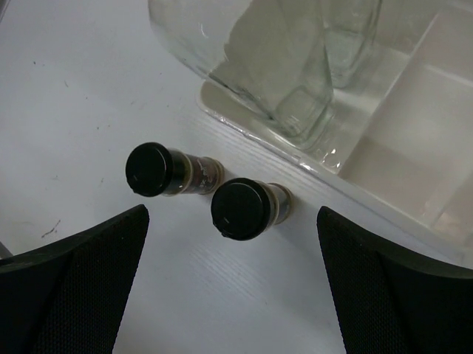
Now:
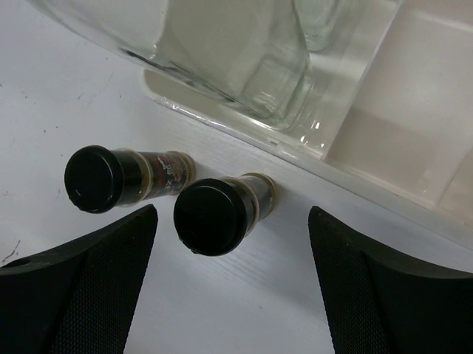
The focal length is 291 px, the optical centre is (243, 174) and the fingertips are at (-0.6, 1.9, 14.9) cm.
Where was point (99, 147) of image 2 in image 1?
[157, 144]
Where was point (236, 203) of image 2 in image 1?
[264, 199]
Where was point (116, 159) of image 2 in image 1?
[170, 155]
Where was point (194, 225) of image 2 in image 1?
[227, 213]
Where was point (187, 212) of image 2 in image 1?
[223, 202]
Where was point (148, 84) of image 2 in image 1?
[202, 97]
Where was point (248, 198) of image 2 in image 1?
[272, 199]
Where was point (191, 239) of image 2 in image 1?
[223, 224]
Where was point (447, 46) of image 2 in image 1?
[449, 95]
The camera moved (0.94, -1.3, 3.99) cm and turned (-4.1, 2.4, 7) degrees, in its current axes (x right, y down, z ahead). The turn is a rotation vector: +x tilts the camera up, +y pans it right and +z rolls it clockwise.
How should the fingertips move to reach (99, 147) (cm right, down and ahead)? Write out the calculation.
Match in image 1: (157, 144)
Lens distortion: small
Corrected for the turn = (157, 144) rotated by (4.1, -2.4, -7) degrees = (138, 134)
Shift in x = 138 − 99 = 39 px
Pixels from centre = 138 − 243 = -105 px
Depth = (focal length × move right − pixels from centre × move ahead) ÷ shift = (291 × 0.94 − (-105) × 3.99) ÷ 39 = (273.54 − (-418.95)) ÷ 39 = 692.49 ÷ 39 = 17.8 cm
Right of the camera = (x − centre x) × depth ÷ focal length = (99 − 243) × 17.8 ÷ 291 = -8.8 cm
Down from the camera = (y − centre y) × depth ÷ focal length = (147 − 174) × 17.8 ÷ 291 = -1.7 cm
From the fingertips = (right, down, depth) − fingertips = (-8.8, -1.7, 17.8) − (-0.6, 1.9, 14.9) = (-8.2, -3.6, 2.9) cm
Between the fingers? no
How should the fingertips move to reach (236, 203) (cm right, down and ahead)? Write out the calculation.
Match in image 1: (264, 199)
Lens distortion: small
Corrected for the turn = (264, 199) rotated by (4.1, -2.4, -7) degrees = (253, 176)
Shift in y = 176 − 203 = -27 px
Pixels from centre = 176 − 174 = 2 px
Depth = (focal length × move down − pixels from centre × move ahead) ÷ shift = (291 × (-1.3) − 2 × 3.99) ÷ (-27) = (-378.3 − 7.98) ÷ (-27) = -386.28 ÷ (-27) = 14.3 cm
Right of the camera = (x − centre x) × depth ÷ focal length = (236 − 243) × 14.3 ÷ 291 = -0.3 cm
Down from the camera = (y − centre y) × depth ÷ focal length = (203 − 174) × 14.3 ÷ 291 = 1.4 cm
From the fingertips = (right, down, depth) − fingertips = (-0.3, 1.4, 14.3) − (-0.6, 1.9, 14.9) = (0.3, -0.5, -0.6) cm
Between the fingers? yes
